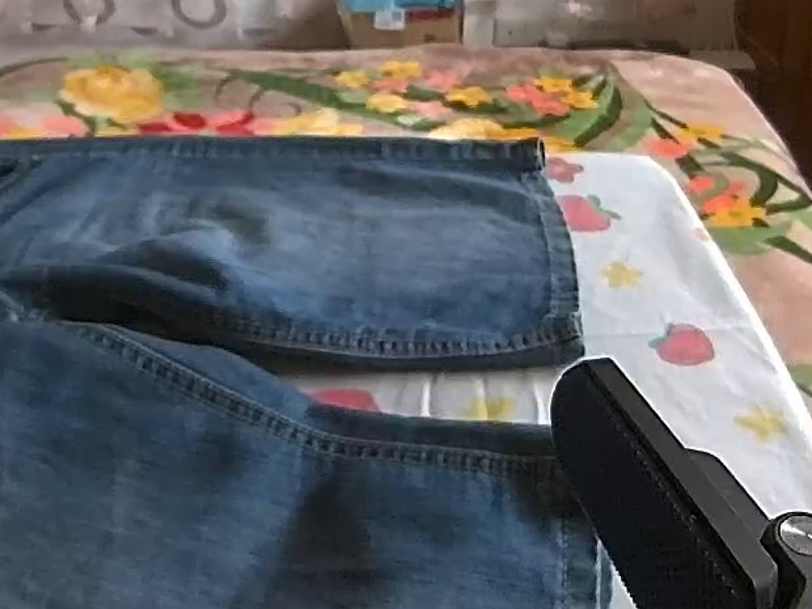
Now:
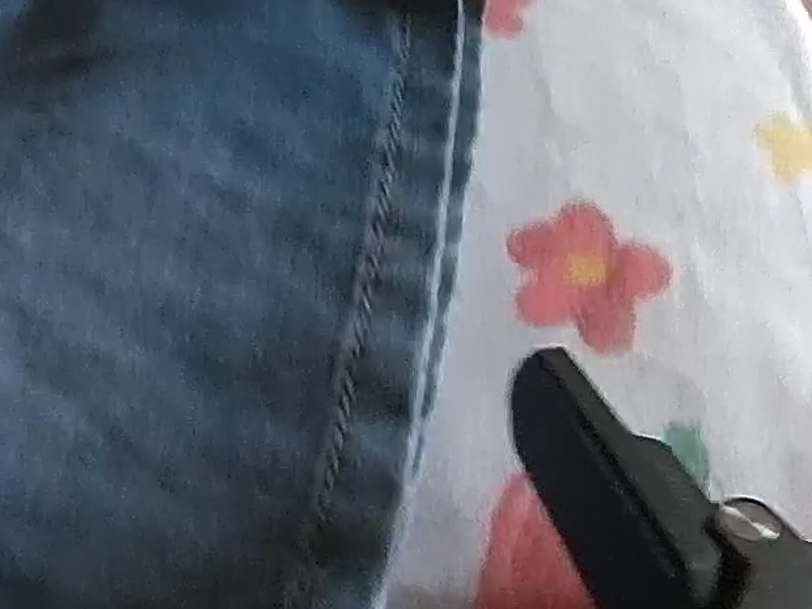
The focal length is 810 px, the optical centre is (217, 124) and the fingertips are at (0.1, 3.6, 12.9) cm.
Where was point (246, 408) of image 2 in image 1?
out of view
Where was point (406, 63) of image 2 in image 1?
[567, 554]
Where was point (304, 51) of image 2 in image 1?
[508, 558]
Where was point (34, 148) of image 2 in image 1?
out of view
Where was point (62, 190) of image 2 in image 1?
out of view
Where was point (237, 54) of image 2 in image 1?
[469, 566]
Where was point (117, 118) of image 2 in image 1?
out of view
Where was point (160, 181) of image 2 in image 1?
out of view
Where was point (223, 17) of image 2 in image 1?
[456, 542]
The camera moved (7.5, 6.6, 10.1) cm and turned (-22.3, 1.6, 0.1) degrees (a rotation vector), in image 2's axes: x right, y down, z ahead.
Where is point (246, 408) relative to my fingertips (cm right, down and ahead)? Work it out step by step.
Match in image 1: out of view, so can't triangulate
Estimated depth ≈ 13.5 cm
Right of the camera ≈ 0.5 cm
Down from the camera ≈ 5.0 cm
Offset = (right, down, depth) - fingertips = (0.5, 5.0, 13.5) - (0.1, 3.6, 12.9) = (0.4, 1.4, 0.6) cm
Between the fingers? maybe
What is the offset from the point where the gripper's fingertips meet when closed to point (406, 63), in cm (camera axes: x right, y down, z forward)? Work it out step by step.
Match in image 1: (567, 554)
Lens distortion: too large to triangulate
Estimated depth ≈ 18.3 cm
Right of the camera = (x - centre x) · depth / focal length = (406 - 217) · 18.3 / 810 = 4.3 cm
Down from the camera = (y - centre y) · depth / focal length = (63 - 124) · 18.3 / 810 = -1.4 cm
Offset = (right, down, depth) - fingertips = (4.3, -1.4, 18.3) - (0.1, 3.6, 12.9) = (4.2, -5.0, 5.4) cm
Between the fingers? no
